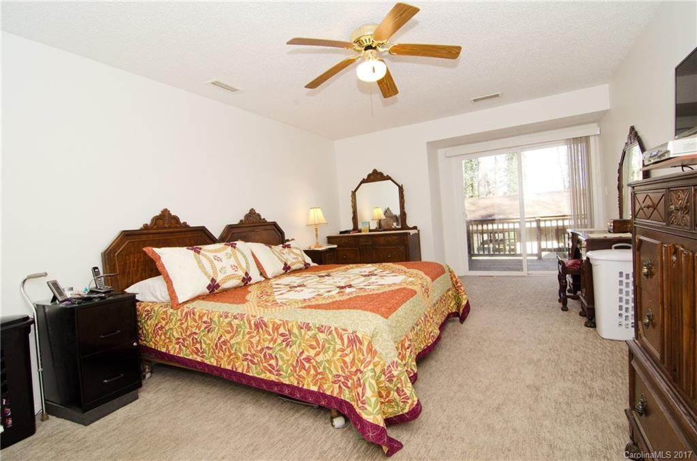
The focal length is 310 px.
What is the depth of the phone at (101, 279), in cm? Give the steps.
Opposite edges: (97, 266), (97, 292)
True span parallel to the image plane ≈ 17.5 cm
Apparent span = 292 - 266 = 26 px
Depth = focal length * true span / apparent span = 310 * 17.5 / 26 = 208.7 cm
